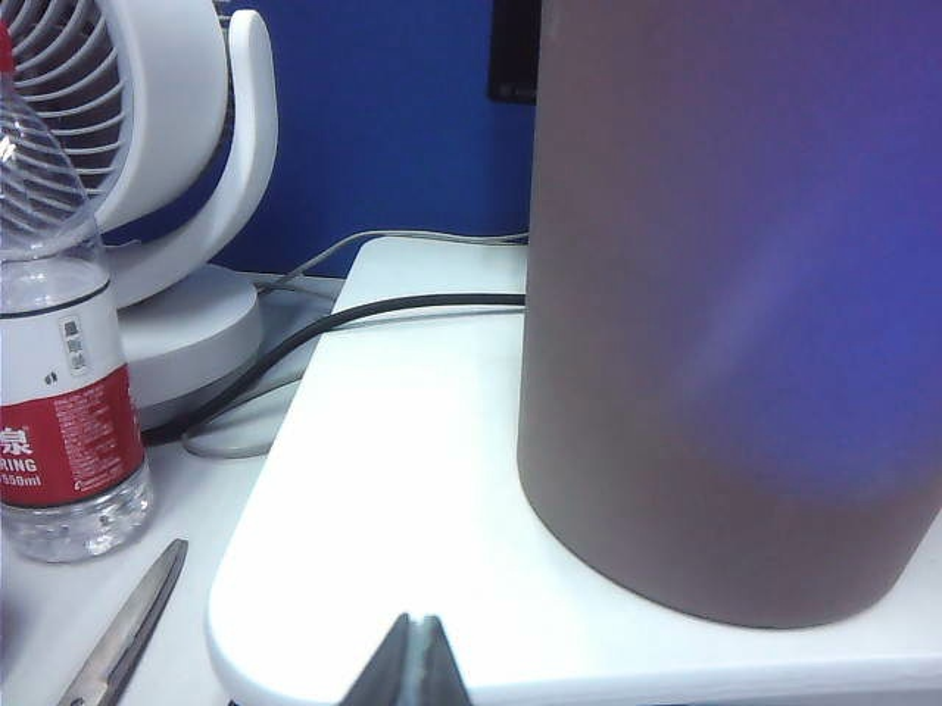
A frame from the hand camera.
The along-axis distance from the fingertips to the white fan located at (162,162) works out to 11.3 in.
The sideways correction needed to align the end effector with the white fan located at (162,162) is 6.3 in left.
